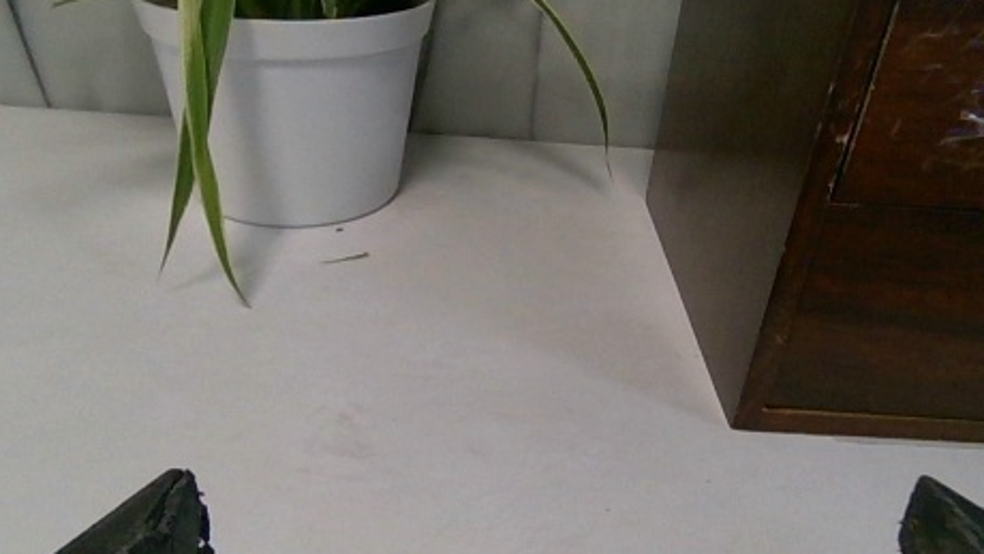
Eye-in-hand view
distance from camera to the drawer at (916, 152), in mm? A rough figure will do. Around 321 mm.
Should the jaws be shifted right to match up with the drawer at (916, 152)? Yes
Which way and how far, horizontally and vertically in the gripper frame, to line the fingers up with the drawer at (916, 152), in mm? 162 mm to the right, then 28 mm down.
